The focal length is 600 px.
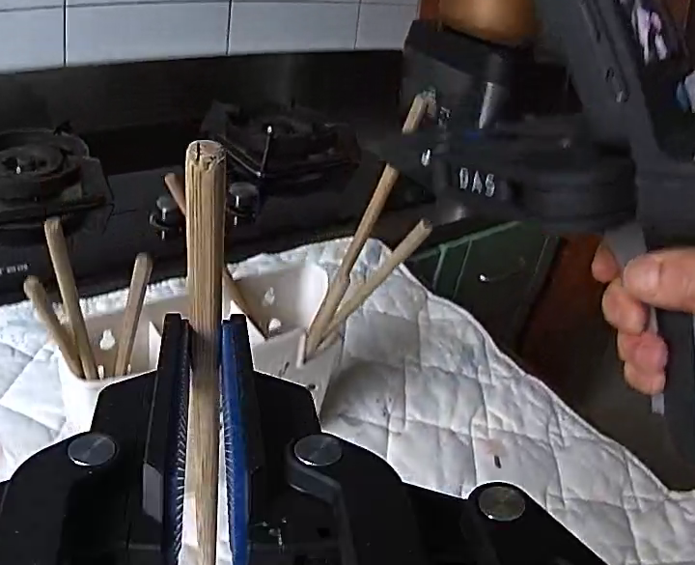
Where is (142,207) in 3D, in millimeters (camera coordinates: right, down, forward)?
(-285, -103, 791)

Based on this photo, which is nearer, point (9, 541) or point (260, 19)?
point (9, 541)

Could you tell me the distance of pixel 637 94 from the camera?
0.166 m

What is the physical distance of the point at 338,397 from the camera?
1.752 ft

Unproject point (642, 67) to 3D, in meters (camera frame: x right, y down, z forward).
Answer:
(0.097, -0.061, 0.164)

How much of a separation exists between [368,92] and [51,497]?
4.491ft

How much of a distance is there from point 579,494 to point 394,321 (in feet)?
0.894

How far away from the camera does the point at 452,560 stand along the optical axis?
0.075 metres

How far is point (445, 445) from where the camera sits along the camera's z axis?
50.7cm

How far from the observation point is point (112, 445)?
0.266 ft

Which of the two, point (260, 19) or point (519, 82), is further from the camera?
point (260, 19)

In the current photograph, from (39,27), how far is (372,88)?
0.773 m

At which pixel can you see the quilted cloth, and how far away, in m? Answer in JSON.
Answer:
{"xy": [540, 427], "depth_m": 0.538}

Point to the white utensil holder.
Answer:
(103, 379)

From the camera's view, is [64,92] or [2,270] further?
[64,92]

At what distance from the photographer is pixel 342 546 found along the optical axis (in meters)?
0.072

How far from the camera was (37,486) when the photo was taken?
7.0 centimetres

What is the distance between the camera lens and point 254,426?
0.091m

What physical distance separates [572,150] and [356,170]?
32.65 inches
